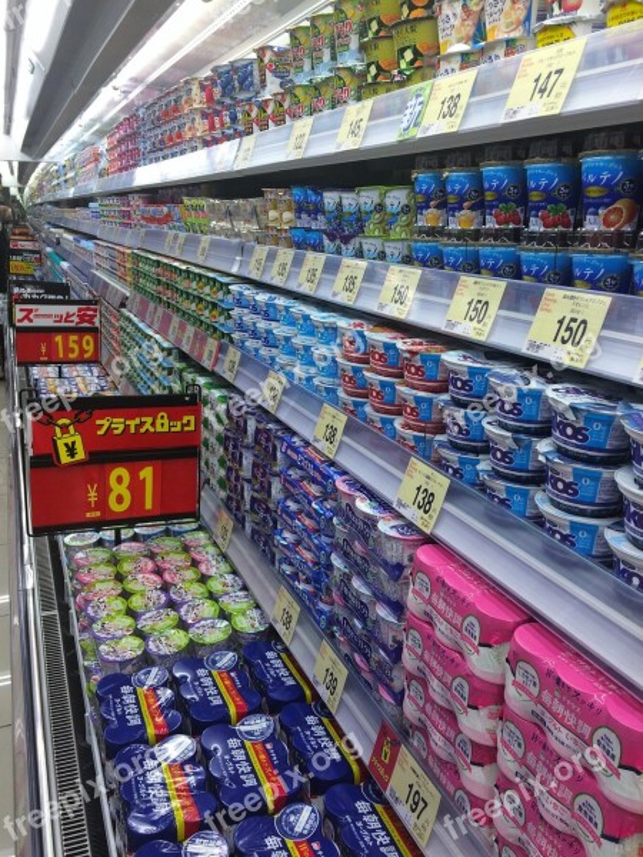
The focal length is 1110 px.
Euclidean distance the spot at column 593, row 719 to the yogurt cup located at column 576, row 530: 17.2 centimetres
distance from camera to the yogurt cup located at column 576, row 530: 98.6 centimetres
the spot at column 642, row 160 camera depth: 98.7 centimetres
